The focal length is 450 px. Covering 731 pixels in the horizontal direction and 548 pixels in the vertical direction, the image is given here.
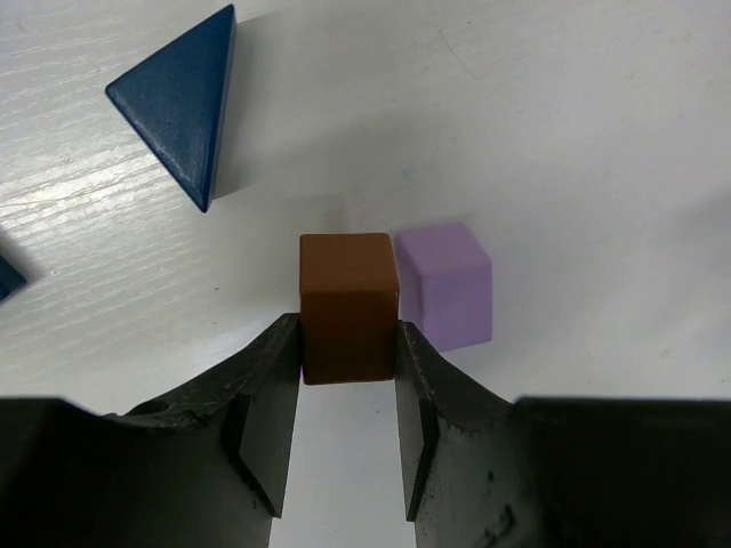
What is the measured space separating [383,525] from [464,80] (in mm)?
208

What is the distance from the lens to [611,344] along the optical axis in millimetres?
225

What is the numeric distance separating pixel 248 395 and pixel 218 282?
0.306ft

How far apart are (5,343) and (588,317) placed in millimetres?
241

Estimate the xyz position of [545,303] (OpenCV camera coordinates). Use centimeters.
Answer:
(8.3, 1.2, 20.7)

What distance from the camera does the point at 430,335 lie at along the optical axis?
0.552ft

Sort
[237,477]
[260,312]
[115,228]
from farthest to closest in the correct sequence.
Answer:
[260,312]
[115,228]
[237,477]

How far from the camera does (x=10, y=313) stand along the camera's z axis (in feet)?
0.498

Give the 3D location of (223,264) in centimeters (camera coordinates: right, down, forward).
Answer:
(-5.2, -0.5, 16.5)

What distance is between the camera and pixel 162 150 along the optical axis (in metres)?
0.123

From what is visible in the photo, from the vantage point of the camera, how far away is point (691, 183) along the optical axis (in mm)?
207

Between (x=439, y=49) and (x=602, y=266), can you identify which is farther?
(x=602, y=266)

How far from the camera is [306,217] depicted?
0.167 meters

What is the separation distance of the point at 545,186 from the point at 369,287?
0.334ft

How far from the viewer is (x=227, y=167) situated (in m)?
0.155

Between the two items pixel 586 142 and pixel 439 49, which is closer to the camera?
pixel 439 49

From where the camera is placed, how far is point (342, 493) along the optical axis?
0.211 m

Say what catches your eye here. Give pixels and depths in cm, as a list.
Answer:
- brown-orange block [350, 301]: 13.3 cm
- lavender block [447, 284]: 16.3 cm
- blue triangular block [178, 97]: 12.0 cm
